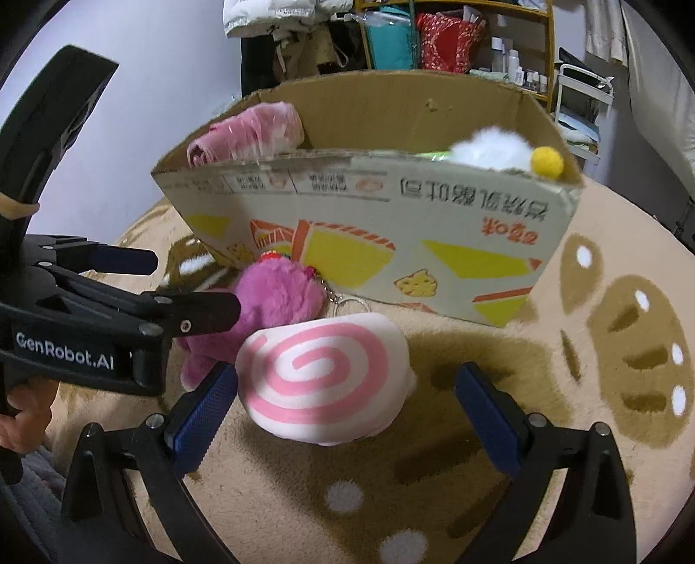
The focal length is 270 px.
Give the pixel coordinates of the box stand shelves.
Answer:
(550, 54)

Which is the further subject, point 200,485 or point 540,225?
point 200,485

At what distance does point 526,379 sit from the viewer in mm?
126

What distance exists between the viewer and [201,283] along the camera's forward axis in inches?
8.72

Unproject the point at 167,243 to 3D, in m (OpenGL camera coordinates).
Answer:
(-0.209, 0.053, -0.262)

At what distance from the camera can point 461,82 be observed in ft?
0.47

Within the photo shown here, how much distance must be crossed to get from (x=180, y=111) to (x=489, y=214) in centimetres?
126.7

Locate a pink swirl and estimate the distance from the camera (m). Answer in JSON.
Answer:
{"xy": [325, 380], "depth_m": 0.102}

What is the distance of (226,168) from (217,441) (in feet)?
0.52

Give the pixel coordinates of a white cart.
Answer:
[582,100]

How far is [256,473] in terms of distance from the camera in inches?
4.91

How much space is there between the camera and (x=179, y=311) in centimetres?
8.5

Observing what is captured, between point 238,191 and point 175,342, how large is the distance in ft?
0.47

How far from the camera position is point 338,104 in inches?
7.72

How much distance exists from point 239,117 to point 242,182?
7.8 centimetres

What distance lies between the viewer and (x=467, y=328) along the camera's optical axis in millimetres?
155

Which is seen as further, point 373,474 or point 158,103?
point 158,103

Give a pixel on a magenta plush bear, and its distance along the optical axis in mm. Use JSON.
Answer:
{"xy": [269, 300], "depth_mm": 144}

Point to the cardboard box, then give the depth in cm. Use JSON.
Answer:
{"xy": [390, 243], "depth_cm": 12.2}

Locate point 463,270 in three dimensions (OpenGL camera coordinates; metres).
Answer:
(0.056, 0.008, -0.119)

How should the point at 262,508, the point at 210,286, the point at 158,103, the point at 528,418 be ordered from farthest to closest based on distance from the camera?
the point at 158,103, the point at 210,286, the point at 262,508, the point at 528,418

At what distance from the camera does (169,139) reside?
830 millimetres
